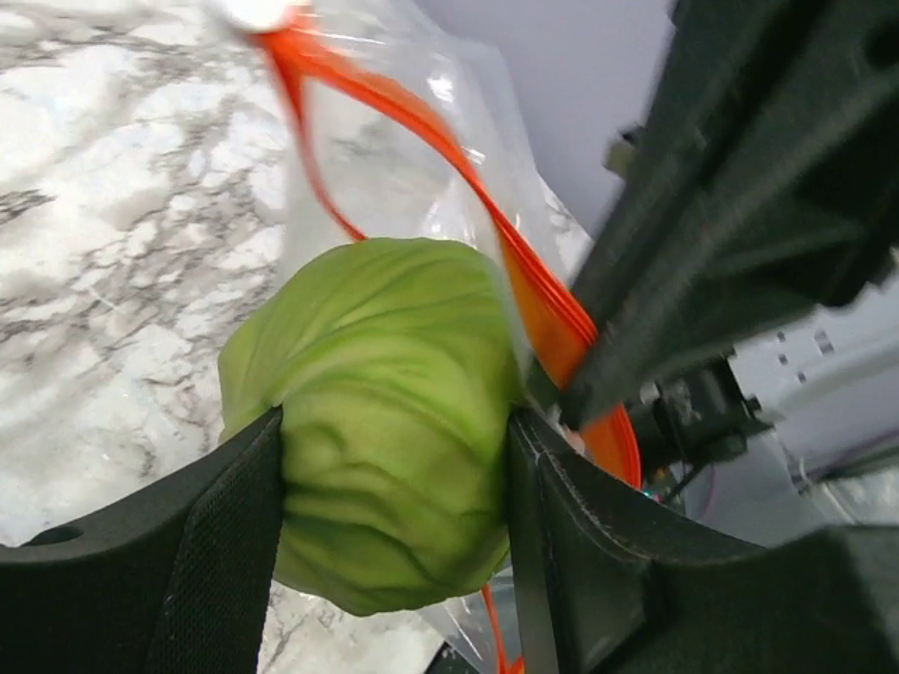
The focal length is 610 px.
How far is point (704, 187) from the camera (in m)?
0.11
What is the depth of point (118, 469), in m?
0.33
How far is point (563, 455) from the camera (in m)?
0.11
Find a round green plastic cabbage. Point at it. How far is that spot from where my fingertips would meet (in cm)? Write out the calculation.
Where the fingertips would meet: pixel (397, 420), depth ≈ 14.9 cm
Round green plastic cabbage: pixel (374, 347), depth ≈ 13.2 cm
Forward = object depth - fingertip depth = 13.2 - 14.9 = -1.7 cm
Right of the fingertips ≈ -0.4 cm
Down from the fingertips ≈ -1.8 cm
Total distance = sqrt(forward^2 + right^2 + down^2) = sqrt((-1.7)^2 + (-0.4)^2 + (-1.8)^2) = 2.5 cm
